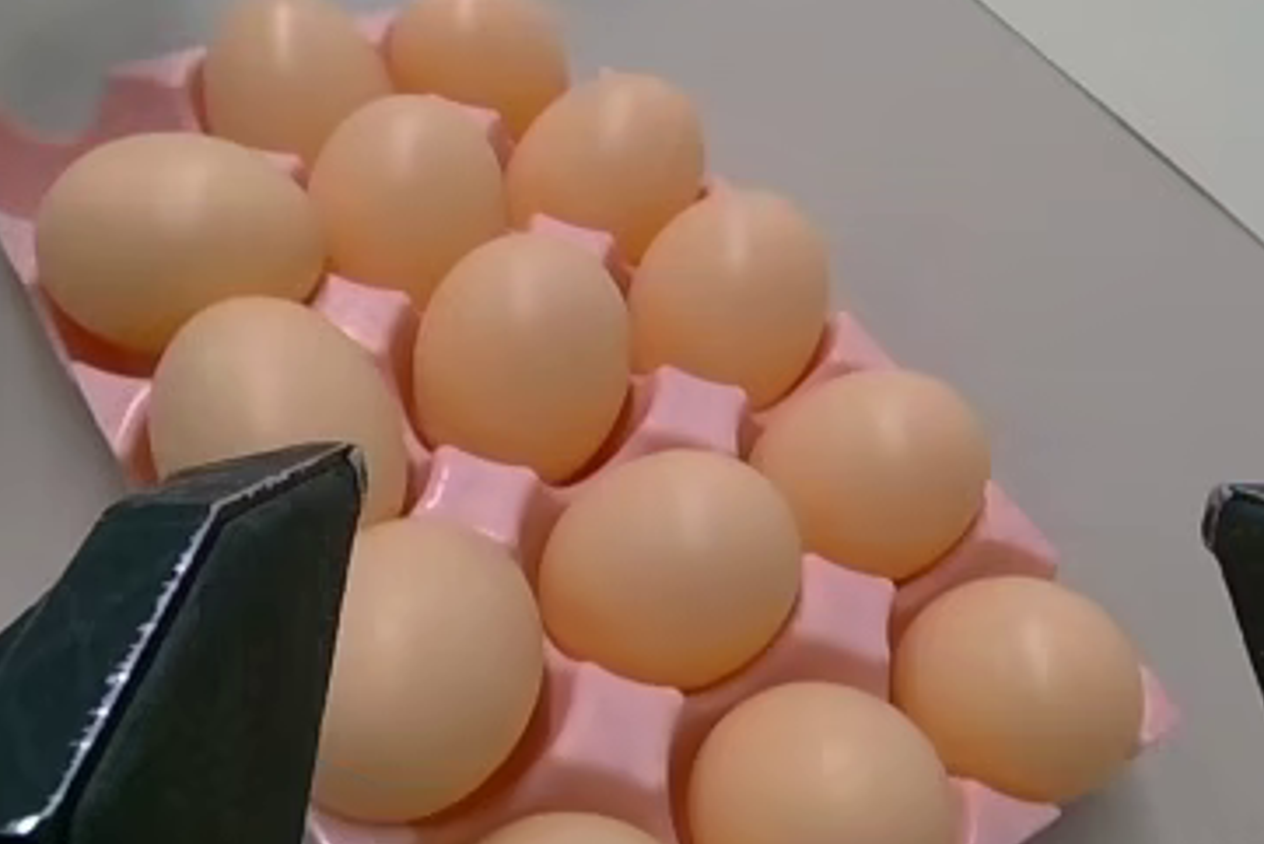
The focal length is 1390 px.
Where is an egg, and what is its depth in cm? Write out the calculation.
Position in the image: (169, 222)
Opposite edges: (38, 281), (295, 187)
Span in pixels = √((295 - 38)² + (281 - 187)²) = 274 px
True span ≈ 4.9 cm
Depth = focal length · true span / span in pixels = 1390 · 4.9 / 274 = 24.9 cm
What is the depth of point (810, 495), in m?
0.25
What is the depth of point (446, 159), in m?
0.28
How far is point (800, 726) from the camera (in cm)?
20.7
